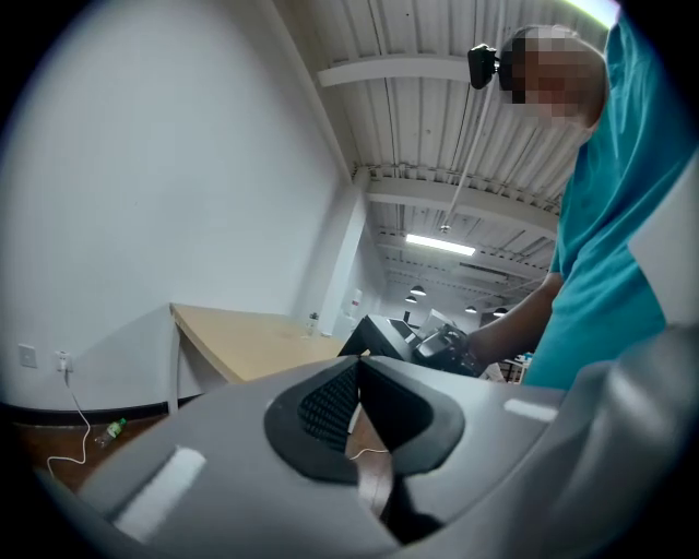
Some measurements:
Check whether the distance from the camera to the surface at (359, 209) exceeds 3 m.
no
What's the distance to the surface at (351, 129) from the camera position, in m? Round it. Leave out the unit.
1.4
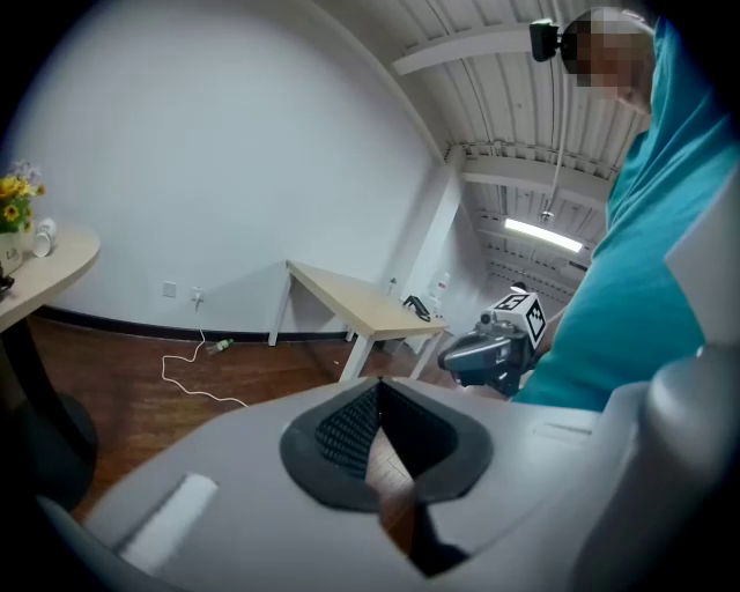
Check whether the distance from the camera to the surface at (450, 182) exceeds 2.6 m.
no
What's the distance to the surface at (334, 191) from the camera position, in m? Round it. Leave out the unit.
1.2
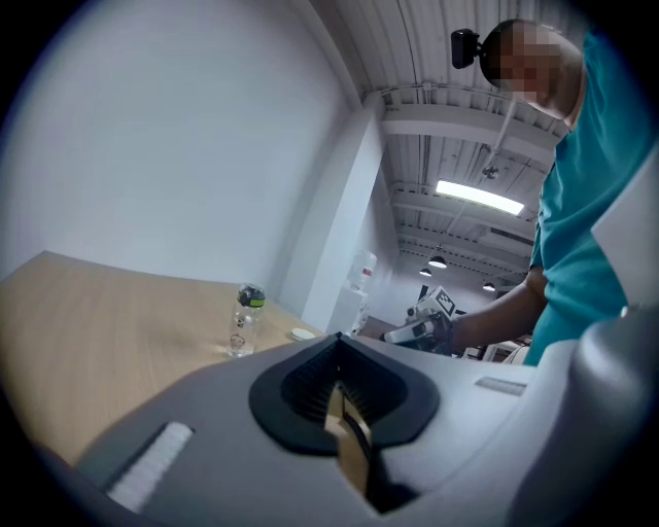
Check whether the distance from the camera to the surface at (376, 143) exceeds 2.6 m.
no
What's the distance to the surface at (461, 201) from the camera position, in m? Round it. Leave out the unit.
2.1
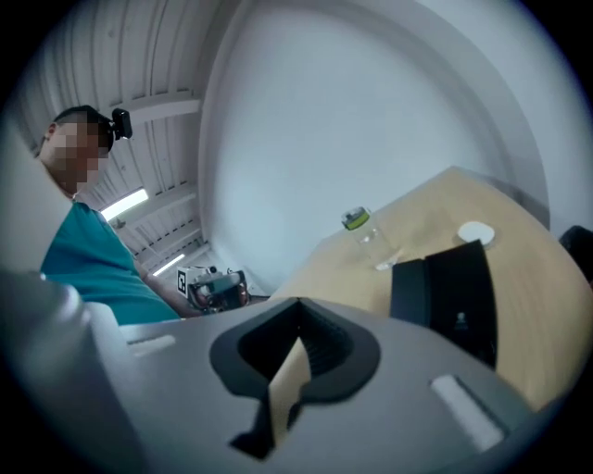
Check whether the distance from the camera to the surface at (174, 230) exceeds 1.8 m.
yes
What's the distance to the surface at (233, 155) from the camera position, in m? Round it. Leave out the unit.
1.2
